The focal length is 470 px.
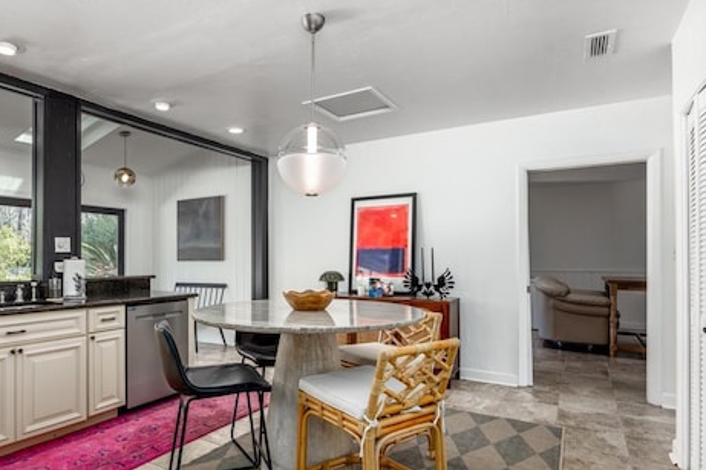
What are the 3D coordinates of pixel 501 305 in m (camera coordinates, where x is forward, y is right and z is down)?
(4.48, 1.34, 0.65)

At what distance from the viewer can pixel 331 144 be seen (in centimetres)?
266

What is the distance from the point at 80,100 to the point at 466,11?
9.37 ft

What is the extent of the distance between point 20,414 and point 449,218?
382 centimetres

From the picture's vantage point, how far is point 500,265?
14.7 ft

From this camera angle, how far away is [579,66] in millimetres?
3305

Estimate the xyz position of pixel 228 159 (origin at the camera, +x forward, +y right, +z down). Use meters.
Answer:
(6.01, -1.66, -1.00)

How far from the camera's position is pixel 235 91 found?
348cm

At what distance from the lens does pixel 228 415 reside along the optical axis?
3.31 metres

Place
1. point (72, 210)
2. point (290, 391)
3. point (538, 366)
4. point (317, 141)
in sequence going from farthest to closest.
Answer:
point (538, 366) > point (72, 210) > point (317, 141) > point (290, 391)

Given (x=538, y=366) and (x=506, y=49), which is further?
(x=538, y=366)

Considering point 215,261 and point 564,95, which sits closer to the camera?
point 564,95

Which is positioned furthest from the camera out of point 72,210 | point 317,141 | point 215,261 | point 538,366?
point 215,261

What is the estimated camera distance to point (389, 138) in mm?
5005

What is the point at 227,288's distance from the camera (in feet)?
19.8

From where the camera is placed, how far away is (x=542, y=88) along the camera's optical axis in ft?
12.1

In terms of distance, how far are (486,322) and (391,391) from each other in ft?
9.93

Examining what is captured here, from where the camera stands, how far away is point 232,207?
6.05 metres

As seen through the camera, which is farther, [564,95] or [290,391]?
[564,95]

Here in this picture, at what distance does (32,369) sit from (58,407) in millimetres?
317

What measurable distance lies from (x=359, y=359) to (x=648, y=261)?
2.79 metres

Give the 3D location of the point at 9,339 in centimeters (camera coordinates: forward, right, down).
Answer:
(249, -199, 61)

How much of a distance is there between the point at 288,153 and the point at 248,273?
3.49 metres
